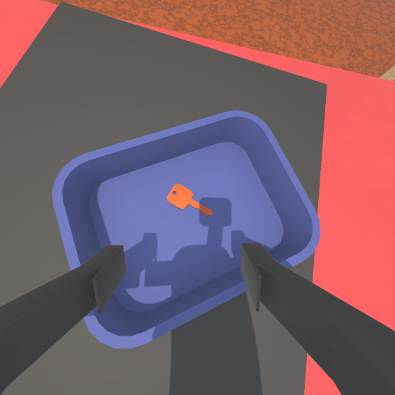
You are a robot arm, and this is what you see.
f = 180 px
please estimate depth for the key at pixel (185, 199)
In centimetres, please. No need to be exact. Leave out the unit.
19
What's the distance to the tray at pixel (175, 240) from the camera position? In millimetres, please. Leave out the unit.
180
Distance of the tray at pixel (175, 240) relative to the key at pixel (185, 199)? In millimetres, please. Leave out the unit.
42
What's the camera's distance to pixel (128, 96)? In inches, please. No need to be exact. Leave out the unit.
9
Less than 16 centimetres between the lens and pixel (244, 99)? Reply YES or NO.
NO
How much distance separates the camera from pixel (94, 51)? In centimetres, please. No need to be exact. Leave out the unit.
23
